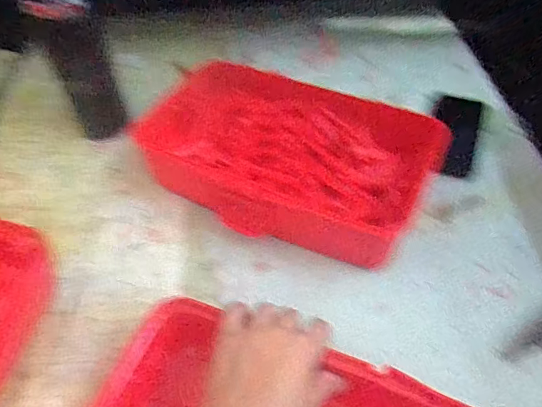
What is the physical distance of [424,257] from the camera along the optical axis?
20.40 inches

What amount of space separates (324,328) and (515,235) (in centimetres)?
29.4

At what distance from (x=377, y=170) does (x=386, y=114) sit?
0.081 metres

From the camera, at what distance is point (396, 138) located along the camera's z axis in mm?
569

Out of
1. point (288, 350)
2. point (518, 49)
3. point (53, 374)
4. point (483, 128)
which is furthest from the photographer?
point (518, 49)

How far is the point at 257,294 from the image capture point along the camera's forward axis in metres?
0.502

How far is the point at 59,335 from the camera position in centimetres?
46.9

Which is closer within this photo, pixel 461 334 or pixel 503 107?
pixel 461 334

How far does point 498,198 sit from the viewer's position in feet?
1.874

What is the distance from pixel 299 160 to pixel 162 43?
1.317 feet

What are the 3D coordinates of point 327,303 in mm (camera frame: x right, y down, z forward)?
(63, 112, 497)

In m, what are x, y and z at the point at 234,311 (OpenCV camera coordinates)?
(-0.032, 0.094, 0.389)

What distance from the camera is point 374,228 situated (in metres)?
0.531

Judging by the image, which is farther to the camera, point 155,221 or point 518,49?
point 518,49

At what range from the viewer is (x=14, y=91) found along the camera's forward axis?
0.742 m

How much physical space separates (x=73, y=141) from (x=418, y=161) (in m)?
0.497

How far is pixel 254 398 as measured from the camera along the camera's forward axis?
1.009 ft

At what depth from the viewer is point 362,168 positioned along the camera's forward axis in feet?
1.856

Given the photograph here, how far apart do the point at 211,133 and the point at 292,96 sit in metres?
0.125

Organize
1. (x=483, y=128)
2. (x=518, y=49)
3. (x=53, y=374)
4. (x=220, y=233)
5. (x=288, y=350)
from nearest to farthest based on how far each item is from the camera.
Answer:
1. (x=288, y=350)
2. (x=53, y=374)
3. (x=220, y=233)
4. (x=483, y=128)
5. (x=518, y=49)

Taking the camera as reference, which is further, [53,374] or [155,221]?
[155,221]

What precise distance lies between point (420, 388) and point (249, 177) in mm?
315

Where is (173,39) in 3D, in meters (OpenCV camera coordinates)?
(-0.177, -0.298, 0.812)
